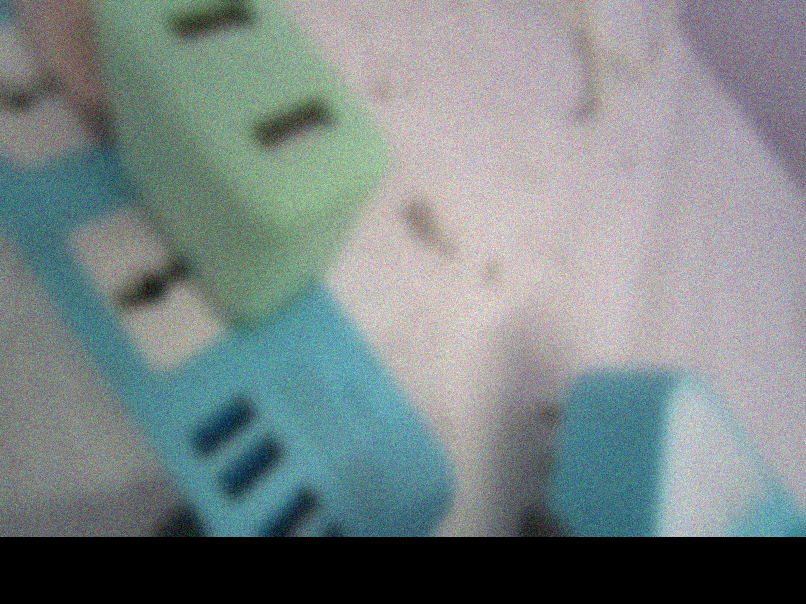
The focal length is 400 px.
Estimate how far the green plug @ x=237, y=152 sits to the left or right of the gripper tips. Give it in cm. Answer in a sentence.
To be in line with the green plug @ x=237, y=152, the fingertips should slide 1.7 cm left.
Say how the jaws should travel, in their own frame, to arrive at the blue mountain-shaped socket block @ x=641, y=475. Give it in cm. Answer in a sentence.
In the tool frame, the blue mountain-shaped socket block @ x=641, y=475 is offset from the fingertips by 6.9 cm right, 0.6 cm up and 0.9 cm forward.
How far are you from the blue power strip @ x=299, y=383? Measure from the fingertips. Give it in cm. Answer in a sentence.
The separation between the fingertips and the blue power strip @ x=299, y=383 measures 3.7 cm.
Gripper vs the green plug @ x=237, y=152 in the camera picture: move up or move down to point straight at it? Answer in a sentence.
To line up on the green plug @ x=237, y=152, the camera view shows the gripper should go up.
